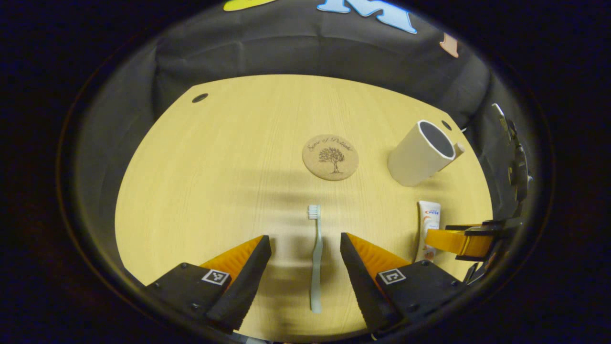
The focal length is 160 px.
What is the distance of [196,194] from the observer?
16.9 centimetres

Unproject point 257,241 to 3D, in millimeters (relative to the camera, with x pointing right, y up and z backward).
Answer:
(-44, -69, -124)

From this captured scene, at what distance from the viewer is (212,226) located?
0.503 ft

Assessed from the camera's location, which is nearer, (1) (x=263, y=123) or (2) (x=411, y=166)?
(2) (x=411, y=166)

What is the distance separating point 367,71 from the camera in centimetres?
43.1

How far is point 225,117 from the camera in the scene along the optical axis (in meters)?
0.24

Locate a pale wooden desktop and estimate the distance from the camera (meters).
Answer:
[215, 157], 0.198 meters

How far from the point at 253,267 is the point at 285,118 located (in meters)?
0.25

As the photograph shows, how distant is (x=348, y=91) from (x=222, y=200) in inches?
15.25

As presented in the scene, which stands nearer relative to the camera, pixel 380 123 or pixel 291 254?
pixel 291 254

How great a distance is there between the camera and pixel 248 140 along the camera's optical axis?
0.22 metres

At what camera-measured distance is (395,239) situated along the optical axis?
6.48 inches

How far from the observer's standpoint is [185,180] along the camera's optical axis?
0.572 feet

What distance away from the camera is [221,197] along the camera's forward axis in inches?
6.81

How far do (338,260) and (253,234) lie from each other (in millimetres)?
106

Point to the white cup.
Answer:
(420,153)

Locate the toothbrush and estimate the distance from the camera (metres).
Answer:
(316,258), 0.148 metres

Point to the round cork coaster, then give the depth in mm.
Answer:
(330,157), 212 mm

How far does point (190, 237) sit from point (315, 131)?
257mm

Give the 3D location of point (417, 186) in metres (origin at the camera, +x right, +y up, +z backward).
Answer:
(0.193, -0.020, -0.210)
